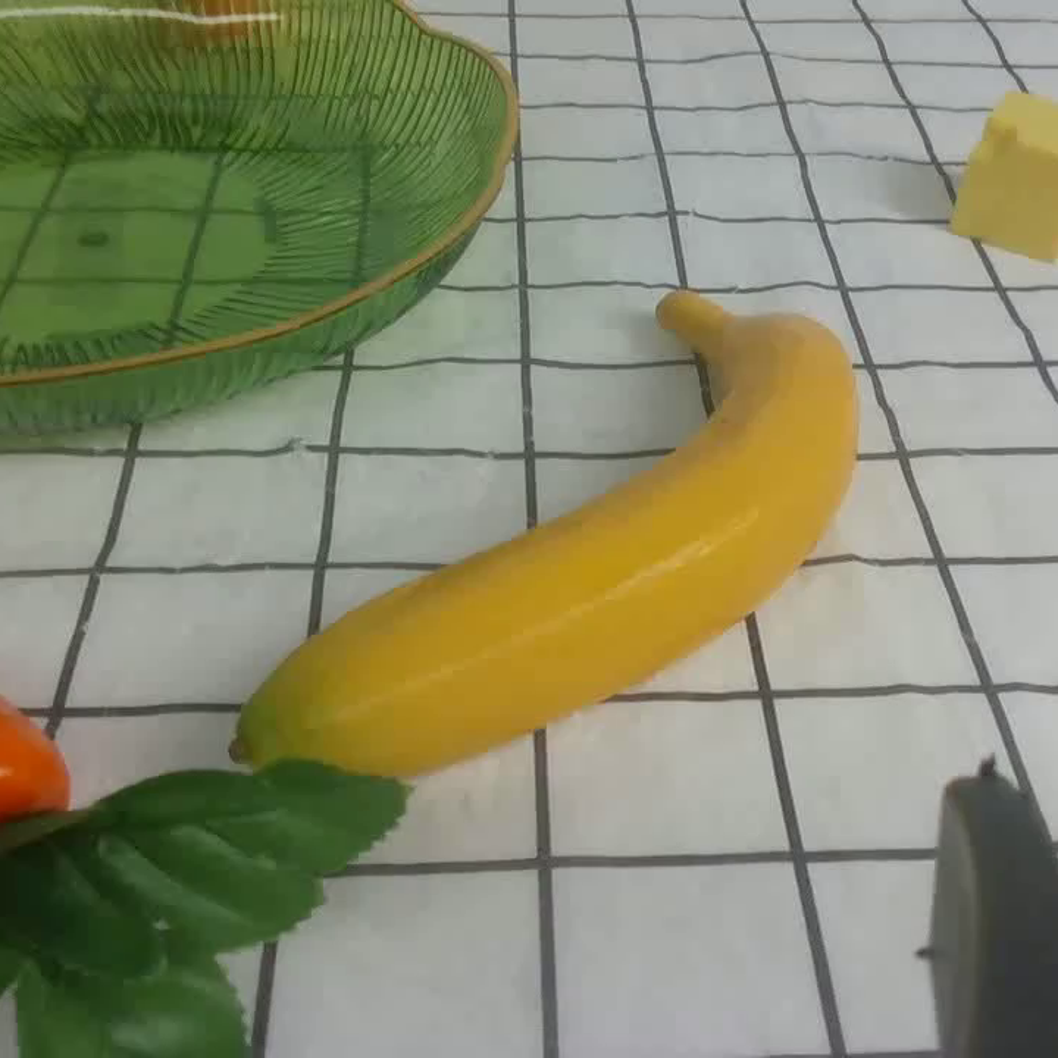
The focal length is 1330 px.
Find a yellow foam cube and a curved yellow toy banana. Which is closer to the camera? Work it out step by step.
Yellow foam cube: at (1035, 163), depth ≈ 40.0 cm
Curved yellow toy banana: at (540, 626), depth ≈ 25.1 cm
Depths: 25.1 < 40.0
Closer: curved yellow toy banana
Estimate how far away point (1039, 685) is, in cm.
29.0
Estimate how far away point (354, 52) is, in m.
0.443
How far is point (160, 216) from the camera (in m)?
0.415
